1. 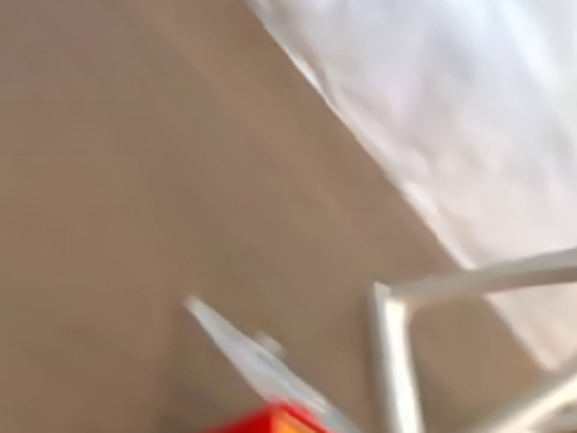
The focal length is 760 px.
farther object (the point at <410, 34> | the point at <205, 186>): the point at <410, 34>
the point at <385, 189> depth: 0.726m
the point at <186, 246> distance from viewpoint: 0.407m
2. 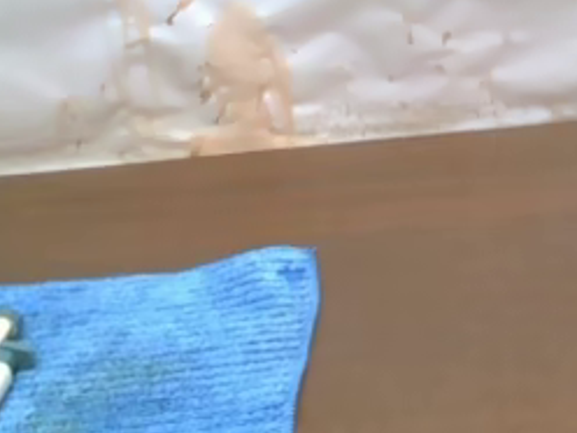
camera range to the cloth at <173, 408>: 0.373m
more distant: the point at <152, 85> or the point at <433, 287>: the point at <152, 85>
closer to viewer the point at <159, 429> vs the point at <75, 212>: the point at <159, 429>
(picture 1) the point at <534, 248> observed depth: 0.853m
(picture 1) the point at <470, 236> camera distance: 0.833m
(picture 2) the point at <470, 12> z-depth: 0.566m
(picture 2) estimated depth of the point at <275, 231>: 0.513m
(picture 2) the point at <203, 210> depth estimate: 0.555m
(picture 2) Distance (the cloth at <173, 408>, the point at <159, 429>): 0.014m
